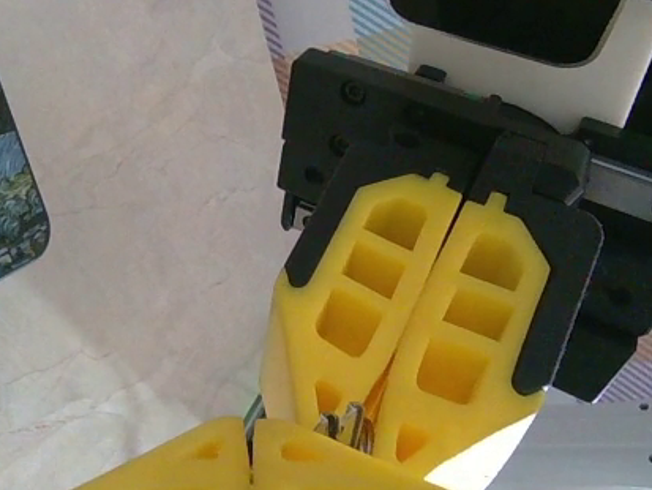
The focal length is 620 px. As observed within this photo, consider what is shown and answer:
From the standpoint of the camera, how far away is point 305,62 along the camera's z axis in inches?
5.81

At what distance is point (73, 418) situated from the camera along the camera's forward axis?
1.123 feet

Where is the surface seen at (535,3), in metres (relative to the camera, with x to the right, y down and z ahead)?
(0.038, -0.044, 0.116)

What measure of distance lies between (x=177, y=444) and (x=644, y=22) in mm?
113

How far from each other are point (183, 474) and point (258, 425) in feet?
0.054

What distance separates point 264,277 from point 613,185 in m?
0.463

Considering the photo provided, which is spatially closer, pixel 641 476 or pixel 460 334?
pixel 460 334

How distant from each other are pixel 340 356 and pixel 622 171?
0.264ft

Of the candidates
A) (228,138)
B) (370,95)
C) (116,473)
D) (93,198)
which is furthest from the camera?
(228,138)

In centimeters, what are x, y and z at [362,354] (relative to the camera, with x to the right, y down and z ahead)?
(0.6, 2.0, 11.4)

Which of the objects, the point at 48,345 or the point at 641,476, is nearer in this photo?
the point at 48,345

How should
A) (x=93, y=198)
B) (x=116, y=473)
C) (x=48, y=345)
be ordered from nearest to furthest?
(x=116, y=473) → (x=48, y=345) → (x=93, y=198)

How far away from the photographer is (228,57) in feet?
1.847

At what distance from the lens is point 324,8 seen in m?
0.694

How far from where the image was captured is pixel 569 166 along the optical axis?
0.436 ft

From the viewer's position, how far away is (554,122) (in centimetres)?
15.7

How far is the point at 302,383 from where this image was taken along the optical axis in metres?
0.111

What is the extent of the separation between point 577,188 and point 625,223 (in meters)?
0.031

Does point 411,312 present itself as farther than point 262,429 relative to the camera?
Yes

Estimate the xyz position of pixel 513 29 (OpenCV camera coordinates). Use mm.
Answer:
(36, -42, 123)

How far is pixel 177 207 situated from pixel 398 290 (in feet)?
1.199

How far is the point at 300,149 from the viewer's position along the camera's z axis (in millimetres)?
166

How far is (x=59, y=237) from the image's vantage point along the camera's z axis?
0.341 m
